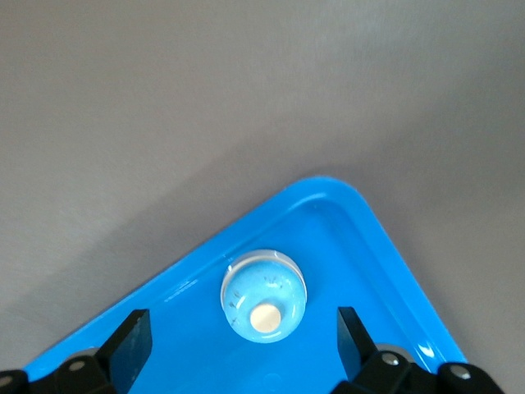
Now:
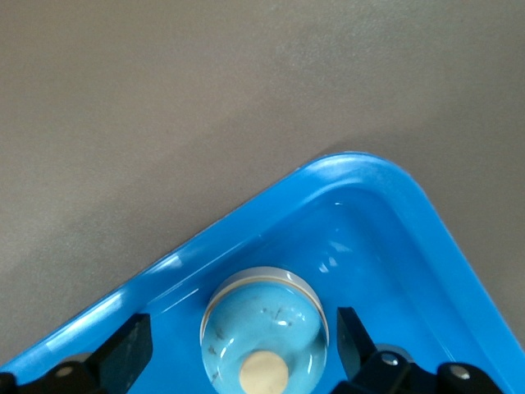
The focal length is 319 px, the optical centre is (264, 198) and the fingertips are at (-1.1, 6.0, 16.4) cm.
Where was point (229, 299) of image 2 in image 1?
[242, 272]
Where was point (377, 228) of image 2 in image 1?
[341, 225]
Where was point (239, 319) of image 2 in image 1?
[248, 285]
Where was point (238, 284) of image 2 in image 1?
[247, 262]
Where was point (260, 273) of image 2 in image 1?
[262, 255]
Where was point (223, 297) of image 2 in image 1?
[238, 270]
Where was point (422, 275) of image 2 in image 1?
[368, 256]
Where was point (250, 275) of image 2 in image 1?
[255, 257]
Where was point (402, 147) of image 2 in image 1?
[354, 172]
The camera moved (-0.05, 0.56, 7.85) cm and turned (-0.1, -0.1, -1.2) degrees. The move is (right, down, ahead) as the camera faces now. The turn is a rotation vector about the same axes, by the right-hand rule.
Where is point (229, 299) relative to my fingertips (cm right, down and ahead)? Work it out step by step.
Same point in image 1: (242, 272)
Lens distortion: small
With the camera's turn undone = (242, 272) rotated by (0.1, 0.1, 1.2) degrees = (241, 271)
Parallax in y = 271 - 299 = -28 px
Pixels from centre = 271 - 198 = 73 px
Depth = (focal length * move down - pixels from centre * move ahead) / parallax = (319 * 0.56 - 73 * 7.85) / (-28) = (178.64 - 573.05) / (-28) = -394.41 / (-28) = 14.1 cm
Right of the camera = (x - centre x) * depth / focal length = (229 - 264) * 14.1 / 319 = -1.5 cm
Down from the camera = (y - centre y) * depth / focal length = (299 - 198) * 14.1 / 319 = 4.5 cm
From the fingertips = (right, down, depth) - fingertips = (-1.5, 4.5, 14.1) - (-1.1, 6.0, 16.4) = (-0.4, -1.5, -2.3) cm
Between the fingers? maybe
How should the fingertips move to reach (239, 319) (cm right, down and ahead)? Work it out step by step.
Same point in image 1: (248, 285)
Lens distortion: small
With the camera's turn undone = (248, 285) rotated by (0.1, 0.1, 1.2) degrees = (247, 284)
Parallax in y = 284 - 319 = -35 px
Pixels from centre = 284 - 198 = 86 px
Depth = (focal length * move down - pixels from centre * move ahead) / parallax = (319 * 0.56 - 86 * 7.85) / (-35) = (178.64 - 675.1) / (-35) = -496.46 / (-35) = 14.2 cm
Right of the camera = (x - centre x) * depth / focal length = (239 - 264) * 14.2 / 319 = -1.1 cm
Down from the camera = (y - centre y) * depth / focal length = (319 - 198) * 14.2 / 319 = 5.4 cm
From the fingertips = (right, down, depth) - fingertips = (-1.1, 5.4, 14.2) - (-1.1, 6.0, 16.4) = (0.0, -0.6, -2.2) cm
Between the fingers? yes
